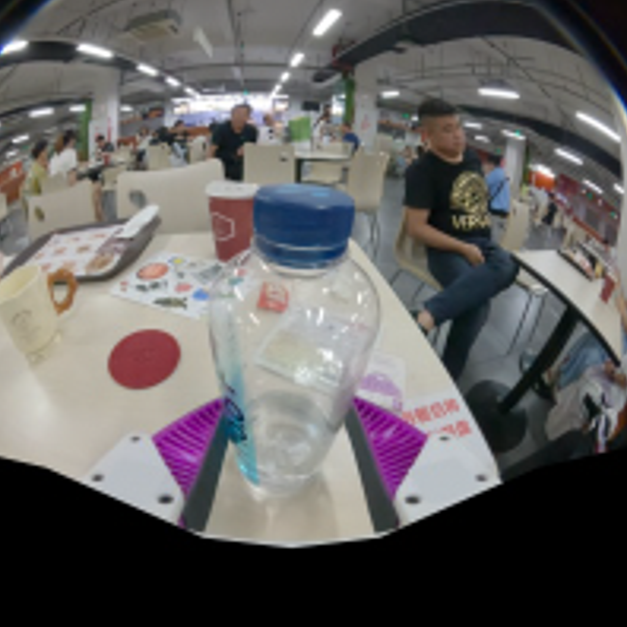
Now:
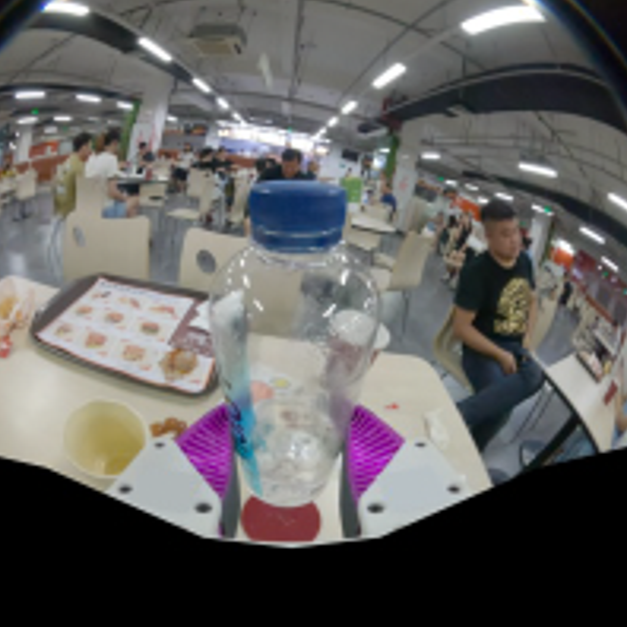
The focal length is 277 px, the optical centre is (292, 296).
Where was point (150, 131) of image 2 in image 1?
[106, 125]
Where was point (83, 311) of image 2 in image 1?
[39, 256]
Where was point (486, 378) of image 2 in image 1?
[452, 273]
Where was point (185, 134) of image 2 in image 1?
[142, 119]
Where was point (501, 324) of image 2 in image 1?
[460, 219]
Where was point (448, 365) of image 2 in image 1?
[413, 270]
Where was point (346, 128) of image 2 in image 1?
[301, 80]
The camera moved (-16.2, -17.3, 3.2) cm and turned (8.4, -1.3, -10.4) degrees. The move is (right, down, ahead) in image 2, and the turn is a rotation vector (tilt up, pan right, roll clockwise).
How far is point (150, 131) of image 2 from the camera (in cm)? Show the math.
Same point in image 1: (106, 125)
Lens distortion: too large to triangulate
Depth by eye ~ 525.2 cm
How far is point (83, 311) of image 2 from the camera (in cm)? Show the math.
Same point in image 1: (39, 256)
Lens distortion: too large to triangulate
Depth by eye ~ 44.7 cm
